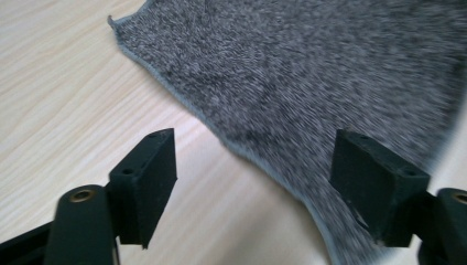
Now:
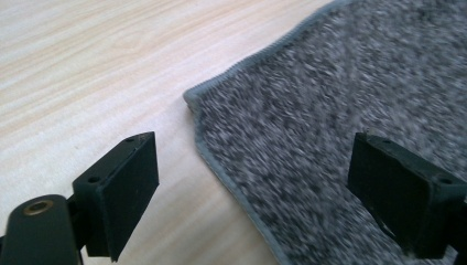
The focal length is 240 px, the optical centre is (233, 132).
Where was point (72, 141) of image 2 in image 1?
[11, 110]
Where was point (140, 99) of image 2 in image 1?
[54, 79]
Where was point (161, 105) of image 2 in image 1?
[68, 79]
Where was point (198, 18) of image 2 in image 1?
[95, 23]
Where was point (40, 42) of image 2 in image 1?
out of view
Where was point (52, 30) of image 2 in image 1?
out of view
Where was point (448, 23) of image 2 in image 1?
out of view
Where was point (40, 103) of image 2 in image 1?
out of view
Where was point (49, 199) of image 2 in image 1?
on the gripper
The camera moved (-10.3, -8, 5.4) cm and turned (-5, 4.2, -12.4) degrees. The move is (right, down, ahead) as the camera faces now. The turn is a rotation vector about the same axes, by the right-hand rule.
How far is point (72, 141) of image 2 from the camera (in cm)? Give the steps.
Match in image 1: (11, 110)
Lens distortion: small
Corrected for the turn = (11, 110) rotated by (5, -4.2, 12.4) degrees = (-16, 32)
Parallax in y = 32 - 141 = -109 px
Pixels from centre = 32 - 132 = -100 px
Depth = (focal length * move down - pixels from centre * move ahead) / parallax = (240 * (-8) - (-100) * 5.4) / (-109) = (-1920 - (-540)) / (-109) = -1380 / (-109) = 12.7 cm
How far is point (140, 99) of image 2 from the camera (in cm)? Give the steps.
Match in image 1: (54, 79)
Lens distortion: small
Corrected for the turn = (54, 79) rotated by (5, -4.2, 12.4) degrees = (38, 10)
Parallax in x = 38 - 140 = -102 px
Pixels from centre = 38 - 233 = -195 px
Depth = (focal length * move right - pixels from centre * move ahead) / parallax = (240 * (-10.3) - (-195) * 5.4) / (-102) = (-2472 - (-1053)) / (-102) = -1419 / (-102) = 13.9 cm
